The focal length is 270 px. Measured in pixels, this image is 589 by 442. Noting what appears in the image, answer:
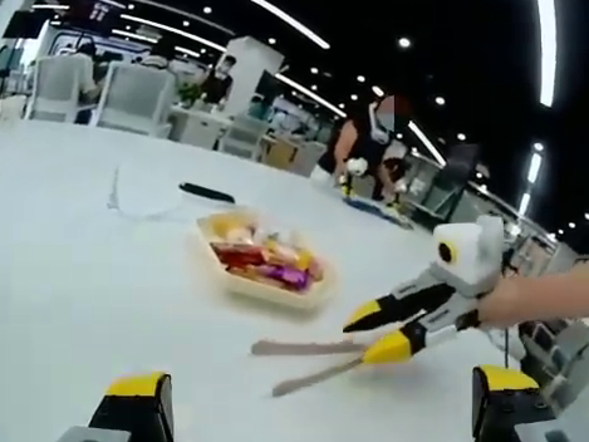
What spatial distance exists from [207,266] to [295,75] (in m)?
5.585

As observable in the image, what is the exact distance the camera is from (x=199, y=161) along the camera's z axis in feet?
2.472

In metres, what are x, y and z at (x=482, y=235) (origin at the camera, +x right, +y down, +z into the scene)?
(0.181, 0.009, 0.211)

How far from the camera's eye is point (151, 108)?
1370 millimetres

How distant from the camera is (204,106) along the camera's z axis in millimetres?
2943

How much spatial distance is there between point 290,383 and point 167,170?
1.758 ft

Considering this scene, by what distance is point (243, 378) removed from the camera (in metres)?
0.186

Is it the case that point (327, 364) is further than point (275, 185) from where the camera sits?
No

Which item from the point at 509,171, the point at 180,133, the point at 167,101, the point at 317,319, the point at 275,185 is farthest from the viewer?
the point at 509,171

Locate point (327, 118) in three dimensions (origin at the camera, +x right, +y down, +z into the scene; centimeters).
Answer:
(62.8, -210.0, 513.7)

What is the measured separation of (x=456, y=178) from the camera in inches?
73.34

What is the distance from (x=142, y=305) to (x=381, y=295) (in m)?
0.382

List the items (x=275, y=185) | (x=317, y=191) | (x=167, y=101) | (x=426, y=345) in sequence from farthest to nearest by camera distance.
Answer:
(x=167, y=101)
(x=317, y=191)
(x=275, y=185)
(x=426, y=345)

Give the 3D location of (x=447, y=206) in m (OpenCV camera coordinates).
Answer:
(1.199, -0.140, 1.854)

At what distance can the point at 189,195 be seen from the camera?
1.570 ft

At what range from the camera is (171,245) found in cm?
31.5

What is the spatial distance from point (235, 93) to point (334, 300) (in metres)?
5.211

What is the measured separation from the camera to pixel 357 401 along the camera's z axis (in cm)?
20.4

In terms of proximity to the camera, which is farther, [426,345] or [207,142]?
[207,142]

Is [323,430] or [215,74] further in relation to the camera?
[215,74]

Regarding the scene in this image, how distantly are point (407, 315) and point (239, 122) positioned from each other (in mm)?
2873

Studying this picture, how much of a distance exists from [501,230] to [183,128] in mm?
2760

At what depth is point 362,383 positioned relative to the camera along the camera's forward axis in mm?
228
